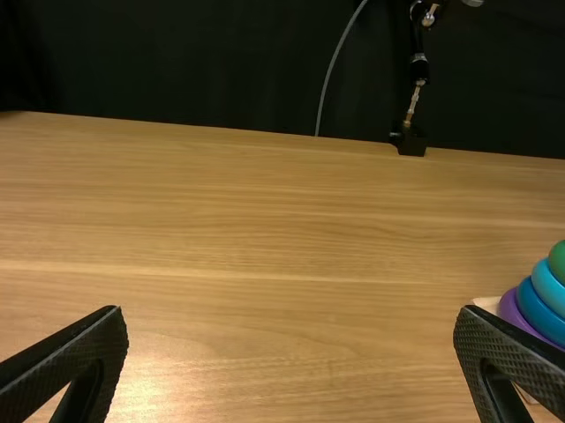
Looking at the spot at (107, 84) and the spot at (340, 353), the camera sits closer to the spot at (340, 353).
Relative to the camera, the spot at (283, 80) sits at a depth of 0.631 m.
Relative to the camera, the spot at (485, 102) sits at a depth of 0.676 m.
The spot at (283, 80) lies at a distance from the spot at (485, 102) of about 0.401 m.
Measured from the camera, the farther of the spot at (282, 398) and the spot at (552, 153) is the spot at (552, 153).
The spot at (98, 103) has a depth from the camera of 0.634 m.
